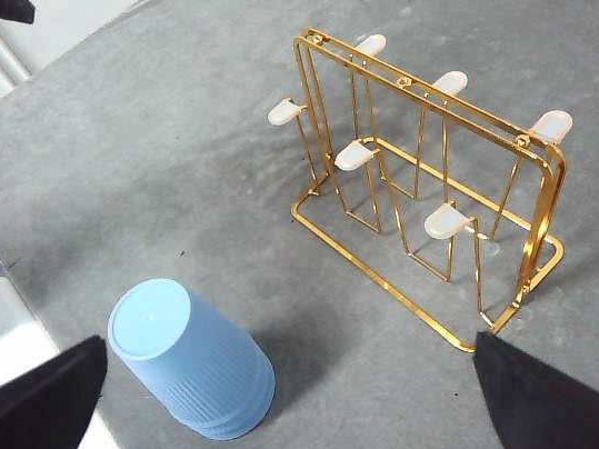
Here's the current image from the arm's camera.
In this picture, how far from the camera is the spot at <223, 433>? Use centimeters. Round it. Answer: Its depth is about 39 cm.
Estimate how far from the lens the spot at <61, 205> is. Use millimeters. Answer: About 615 mm.
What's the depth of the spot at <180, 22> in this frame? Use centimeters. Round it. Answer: Its depth is about 79 cm.
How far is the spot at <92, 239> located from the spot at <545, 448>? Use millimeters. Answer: It's about 553 mm.
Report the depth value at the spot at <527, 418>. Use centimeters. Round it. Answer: 10 cm, roughly.
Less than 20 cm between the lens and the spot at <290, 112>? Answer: no
